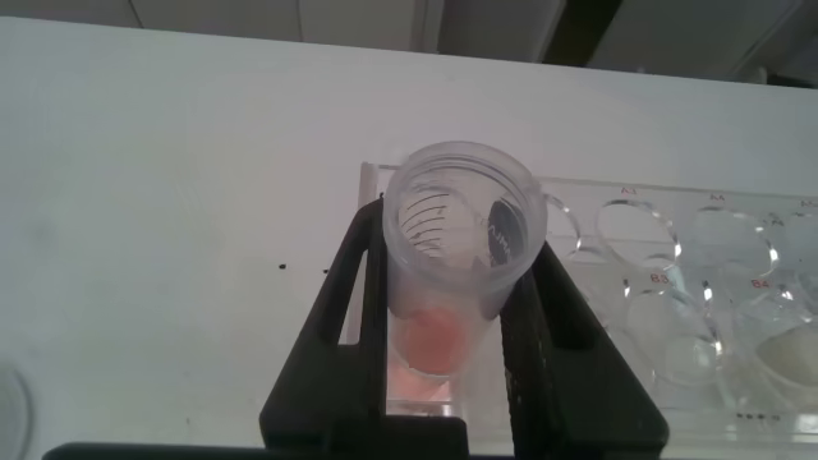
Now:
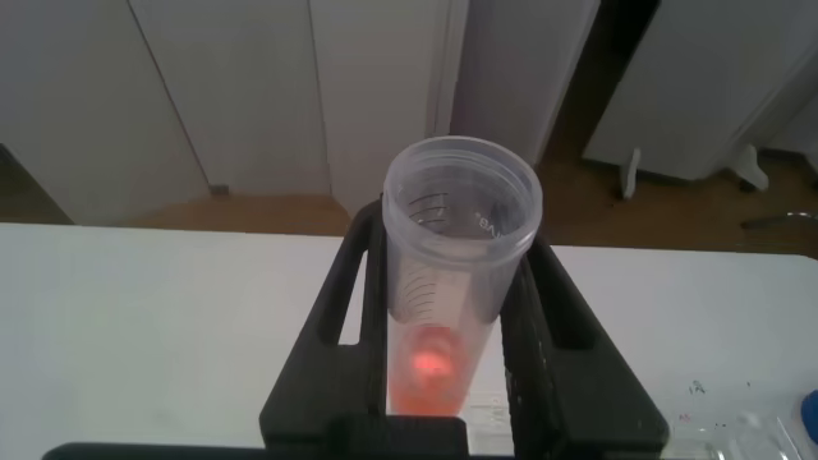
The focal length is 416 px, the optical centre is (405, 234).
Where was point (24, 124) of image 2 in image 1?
out of view
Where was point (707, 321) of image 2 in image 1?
[781, 155]
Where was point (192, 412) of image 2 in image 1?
[71, 222]
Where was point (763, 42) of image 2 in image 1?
out of view
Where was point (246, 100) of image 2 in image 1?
out of view
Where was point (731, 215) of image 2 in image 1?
hidden
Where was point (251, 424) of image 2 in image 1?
[159, 240]
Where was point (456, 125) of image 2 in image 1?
[449, 24]
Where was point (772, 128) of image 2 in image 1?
[783, 55]
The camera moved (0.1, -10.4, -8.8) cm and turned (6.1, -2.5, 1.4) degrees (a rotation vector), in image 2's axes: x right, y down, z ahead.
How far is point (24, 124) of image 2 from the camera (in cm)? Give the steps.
Match in image 1: out of view, so can't triangulate
Depth by eye ≈ 100.6 cm
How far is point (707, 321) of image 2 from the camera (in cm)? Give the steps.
Match in image 1: (781, 155)
Lens distortion: small
With the camera's turn undone = (781, 155) rotated by (-6.1, 2.5, -1.4) degrees = (807, 188)
Shift in y = 188 - 321 = -133 px
Pixels from centre = 188 - 234 = -46 px
Depth = (focal length × move down - pixels from centre × move ahead) / shift = (416 × (-10.4) - (-46) × (-8.8)) / (-133) = (-4326.4 - 404.8) / (-133) = -4731.2 / (-133) = 35.6 cm
